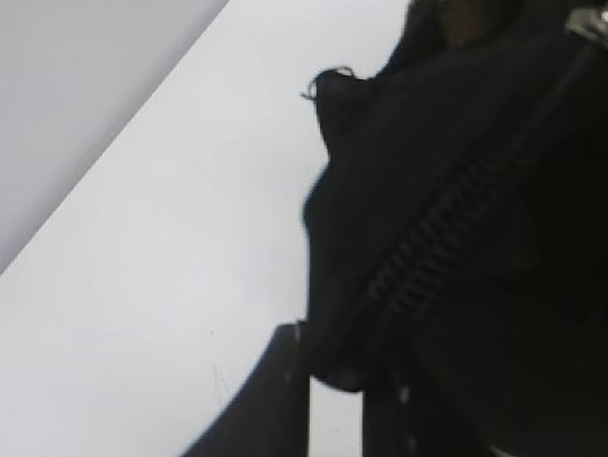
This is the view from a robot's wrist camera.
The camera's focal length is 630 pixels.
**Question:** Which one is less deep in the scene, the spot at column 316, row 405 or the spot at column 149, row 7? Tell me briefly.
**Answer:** Pretty sure it's the spot at column 316, row 405.

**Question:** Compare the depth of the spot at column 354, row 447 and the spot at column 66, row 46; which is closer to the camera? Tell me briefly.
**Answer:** The spot at column 354, row 447.

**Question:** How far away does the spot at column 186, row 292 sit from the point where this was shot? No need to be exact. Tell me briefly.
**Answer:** Approximately 373 millimetres.

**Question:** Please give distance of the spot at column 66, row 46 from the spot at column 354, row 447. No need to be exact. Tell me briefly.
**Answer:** Around 345 millimetres, point to point.

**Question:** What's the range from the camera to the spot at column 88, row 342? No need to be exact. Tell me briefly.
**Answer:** Roughly 390 millimetres from the viewpoint.

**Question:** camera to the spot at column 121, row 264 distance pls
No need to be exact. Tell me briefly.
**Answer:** Maybe 412 millimetres.

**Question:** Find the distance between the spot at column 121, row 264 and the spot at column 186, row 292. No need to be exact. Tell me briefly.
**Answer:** They're about 64 millimetres apart.

